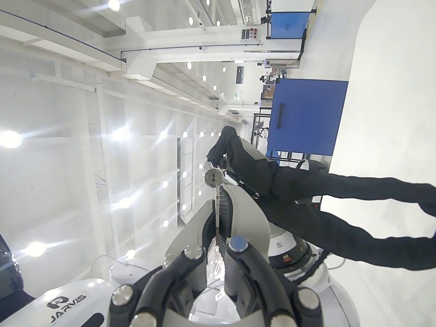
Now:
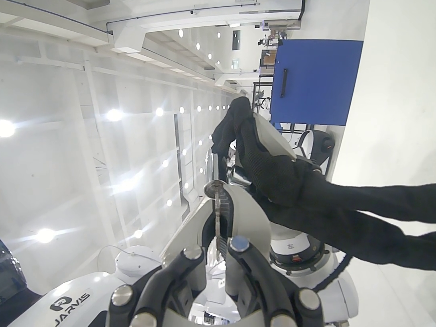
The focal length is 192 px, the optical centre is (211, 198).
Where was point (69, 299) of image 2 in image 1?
[66, 298]
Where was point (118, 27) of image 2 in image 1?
[131, 56]
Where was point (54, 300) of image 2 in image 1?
[51, 299]
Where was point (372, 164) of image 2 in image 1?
hidden
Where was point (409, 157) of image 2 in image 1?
hidden
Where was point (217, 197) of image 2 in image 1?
moved
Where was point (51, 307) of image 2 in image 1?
[48, 305]
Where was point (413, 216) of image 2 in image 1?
moved
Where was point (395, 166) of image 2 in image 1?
hidden
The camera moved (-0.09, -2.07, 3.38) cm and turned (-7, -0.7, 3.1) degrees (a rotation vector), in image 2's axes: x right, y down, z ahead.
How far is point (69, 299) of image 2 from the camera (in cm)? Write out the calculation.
Match in image 1: (66, 298)
Lens distortion: too large to triangulate
Depth: about 31.4 cm
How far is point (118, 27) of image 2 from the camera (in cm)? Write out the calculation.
Match in image 1: (131, 56)
Lens distortion: too large to triangulate
Depth: about 313.2 cm
